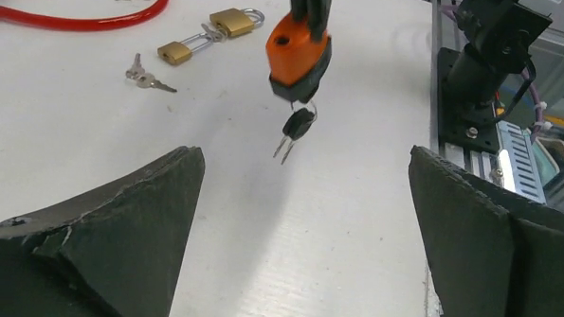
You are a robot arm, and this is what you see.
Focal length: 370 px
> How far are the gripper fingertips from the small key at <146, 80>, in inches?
The straight-line distance between the gripper tips and the small key at <146, 80> is 12.1 in.
